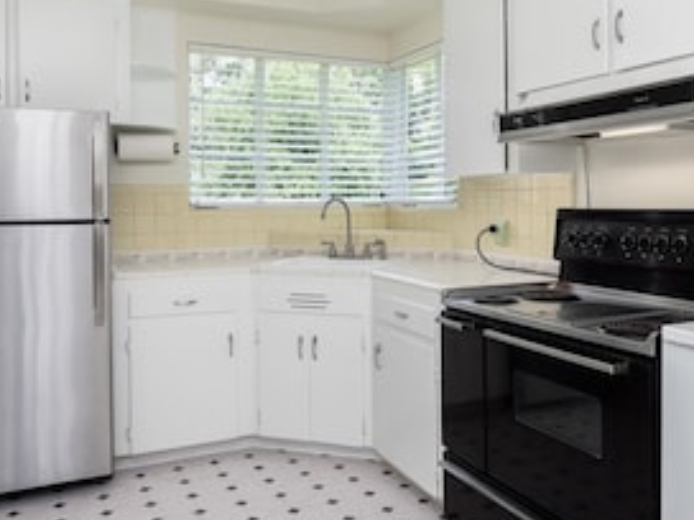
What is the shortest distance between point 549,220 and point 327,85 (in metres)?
1.92

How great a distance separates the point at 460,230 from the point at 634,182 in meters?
1.25

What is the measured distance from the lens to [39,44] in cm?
337

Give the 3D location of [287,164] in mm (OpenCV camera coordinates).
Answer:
(-358, -603, 4282)

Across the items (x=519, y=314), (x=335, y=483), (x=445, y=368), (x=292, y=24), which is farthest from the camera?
(x=292, y=24)

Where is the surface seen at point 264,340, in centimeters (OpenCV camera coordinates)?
(-40, 39, 358)

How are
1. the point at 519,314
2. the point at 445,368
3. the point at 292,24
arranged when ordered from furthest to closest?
the point at 292,24 → the point at 445,368 → the point at 519,314

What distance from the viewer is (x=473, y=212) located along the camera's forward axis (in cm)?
356

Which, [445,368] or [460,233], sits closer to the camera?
[445,368]

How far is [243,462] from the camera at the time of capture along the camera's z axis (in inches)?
139

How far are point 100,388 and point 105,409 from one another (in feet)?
0.31

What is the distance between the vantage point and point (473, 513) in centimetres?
254

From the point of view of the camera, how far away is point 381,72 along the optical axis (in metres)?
4.41

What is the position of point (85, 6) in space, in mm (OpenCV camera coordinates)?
(-1287, -1269, 3441)

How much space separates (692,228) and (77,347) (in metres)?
2.53

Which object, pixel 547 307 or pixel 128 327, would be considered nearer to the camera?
pixel 547 307

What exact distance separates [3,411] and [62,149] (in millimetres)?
1127

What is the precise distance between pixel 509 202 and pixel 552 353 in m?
1.38

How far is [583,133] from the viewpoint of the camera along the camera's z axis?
2324mm

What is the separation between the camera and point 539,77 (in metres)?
2.48

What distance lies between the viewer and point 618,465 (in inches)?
72.7

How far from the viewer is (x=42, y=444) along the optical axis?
10.3ft

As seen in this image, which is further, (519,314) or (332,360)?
(332,360)
